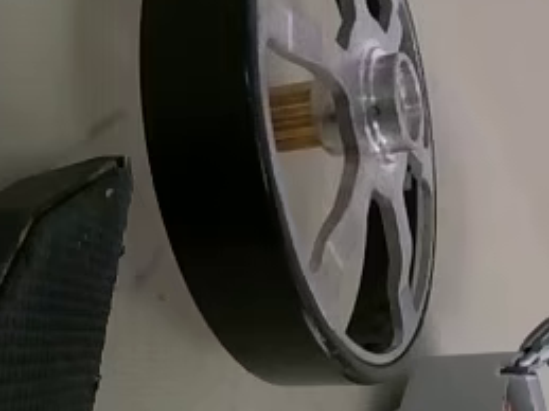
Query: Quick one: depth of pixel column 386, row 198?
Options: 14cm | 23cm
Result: 14cm
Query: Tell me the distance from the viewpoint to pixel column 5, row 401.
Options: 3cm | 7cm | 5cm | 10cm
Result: 7cm
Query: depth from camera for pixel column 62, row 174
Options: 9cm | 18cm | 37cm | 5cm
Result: 9cm
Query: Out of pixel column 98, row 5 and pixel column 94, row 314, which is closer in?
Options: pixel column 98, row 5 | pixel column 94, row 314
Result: pixel column 94, row 314
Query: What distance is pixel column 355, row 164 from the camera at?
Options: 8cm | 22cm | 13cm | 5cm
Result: 13cm
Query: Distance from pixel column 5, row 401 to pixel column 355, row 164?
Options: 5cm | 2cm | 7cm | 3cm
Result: 7cm
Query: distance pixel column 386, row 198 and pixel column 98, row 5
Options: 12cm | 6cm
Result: 6cm
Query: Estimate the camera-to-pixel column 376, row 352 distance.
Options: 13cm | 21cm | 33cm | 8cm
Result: 13cm
